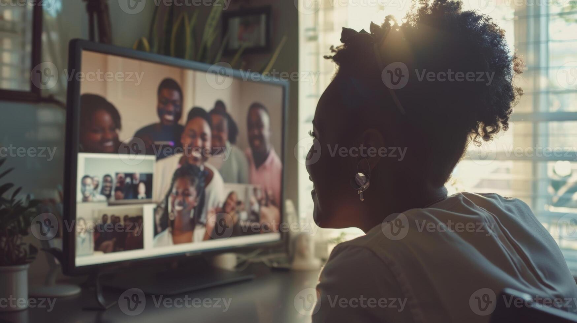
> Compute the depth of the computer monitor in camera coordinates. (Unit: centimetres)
Somewhere near 145 centimetres.
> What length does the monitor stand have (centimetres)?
I'd say 32 centimetres.
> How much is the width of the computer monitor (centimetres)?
It's about 44 centimetres across.
